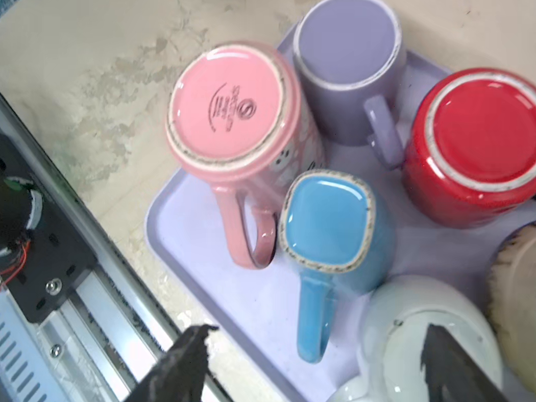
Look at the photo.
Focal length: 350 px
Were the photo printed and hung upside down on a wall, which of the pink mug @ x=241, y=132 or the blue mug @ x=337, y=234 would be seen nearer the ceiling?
The blue mug.

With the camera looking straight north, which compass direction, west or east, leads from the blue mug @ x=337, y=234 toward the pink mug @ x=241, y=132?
West.

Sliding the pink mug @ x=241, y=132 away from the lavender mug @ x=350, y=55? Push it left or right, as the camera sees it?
Left.

